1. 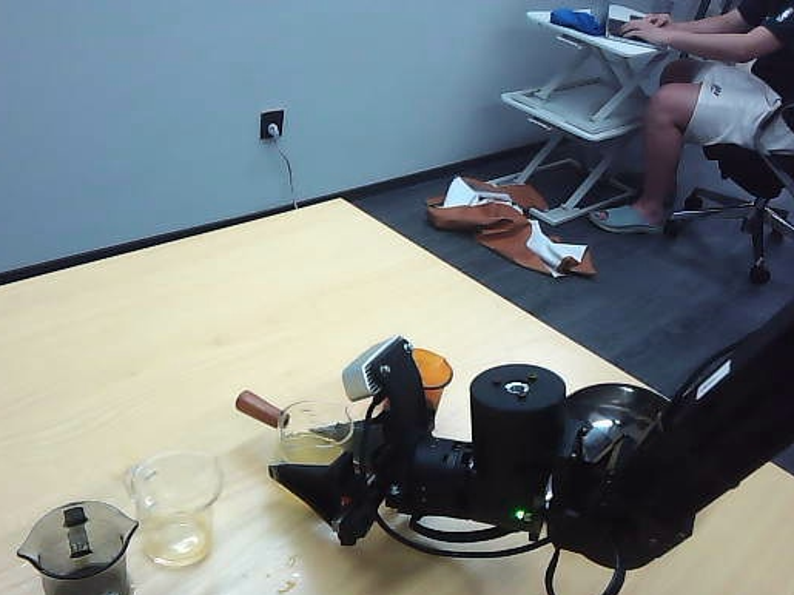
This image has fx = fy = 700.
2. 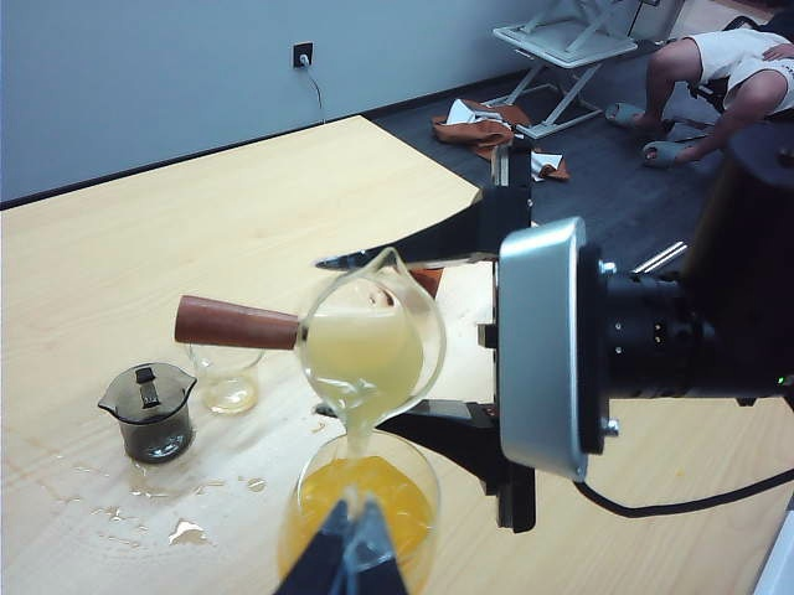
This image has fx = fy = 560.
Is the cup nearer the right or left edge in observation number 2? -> left
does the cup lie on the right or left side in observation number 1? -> left
